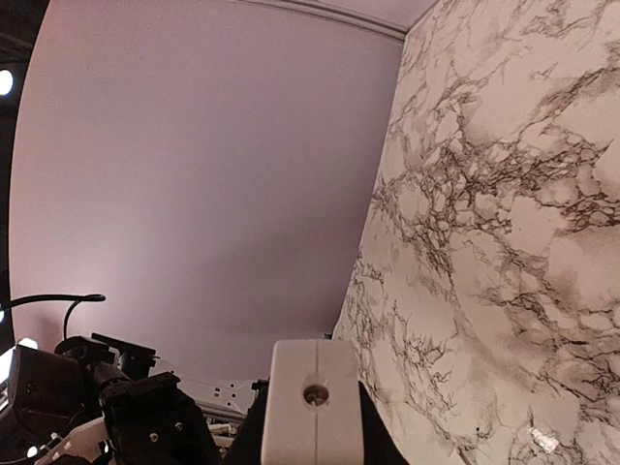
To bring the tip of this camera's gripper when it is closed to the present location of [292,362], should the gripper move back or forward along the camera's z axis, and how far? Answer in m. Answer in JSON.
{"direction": "back", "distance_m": 0.024}

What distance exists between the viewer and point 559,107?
18.3 cm

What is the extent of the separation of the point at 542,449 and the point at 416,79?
0.54 metres

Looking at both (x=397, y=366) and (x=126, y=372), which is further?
(x=126, y=372)

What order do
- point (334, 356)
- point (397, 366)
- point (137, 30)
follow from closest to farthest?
point (334, 356) → point (397, 366) → point (137, 30)

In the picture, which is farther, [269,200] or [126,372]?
[269,200]

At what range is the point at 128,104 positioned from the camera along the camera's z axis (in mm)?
654

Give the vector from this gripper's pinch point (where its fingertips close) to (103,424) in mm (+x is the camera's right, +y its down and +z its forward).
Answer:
(-132, 75, 70)

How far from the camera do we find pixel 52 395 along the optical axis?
186 millimetres

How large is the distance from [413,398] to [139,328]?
0.68m

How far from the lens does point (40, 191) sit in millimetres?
669

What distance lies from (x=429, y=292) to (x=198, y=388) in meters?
0.41

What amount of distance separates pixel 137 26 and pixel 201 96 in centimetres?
26.4

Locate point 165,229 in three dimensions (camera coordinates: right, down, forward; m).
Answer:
(-0.305, -0.002, 0.700)

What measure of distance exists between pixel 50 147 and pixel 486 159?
89.8cm

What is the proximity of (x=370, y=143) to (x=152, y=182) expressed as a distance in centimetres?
48.3

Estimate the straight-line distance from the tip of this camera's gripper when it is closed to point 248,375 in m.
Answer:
0.75

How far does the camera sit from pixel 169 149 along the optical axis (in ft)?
2.22

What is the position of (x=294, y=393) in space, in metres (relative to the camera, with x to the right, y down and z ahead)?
(-0.002, 0.033, 0.063)

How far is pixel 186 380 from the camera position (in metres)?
0.51

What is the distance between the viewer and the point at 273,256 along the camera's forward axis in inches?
28.26

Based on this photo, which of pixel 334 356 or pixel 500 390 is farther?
pixel 500 390

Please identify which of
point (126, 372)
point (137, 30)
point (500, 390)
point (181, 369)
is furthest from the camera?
point (181, 369)

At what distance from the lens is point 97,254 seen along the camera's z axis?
2.302ft

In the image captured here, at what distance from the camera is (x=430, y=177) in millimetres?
399

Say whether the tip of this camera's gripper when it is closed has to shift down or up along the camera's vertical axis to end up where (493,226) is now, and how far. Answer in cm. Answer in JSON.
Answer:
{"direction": "up", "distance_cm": 5.4}

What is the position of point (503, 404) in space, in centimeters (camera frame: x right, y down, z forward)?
(14.2, 12.3, 18.5)
